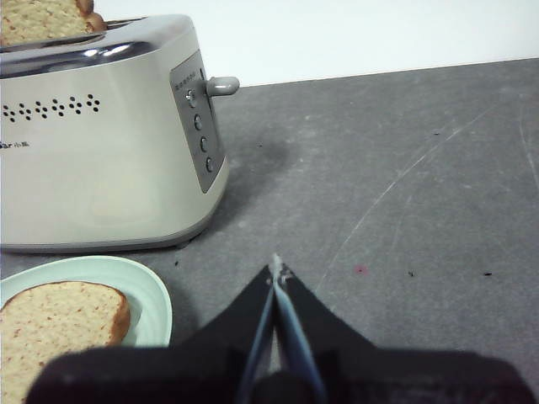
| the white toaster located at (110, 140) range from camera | 286 mm. |
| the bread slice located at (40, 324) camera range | 271 mm. |
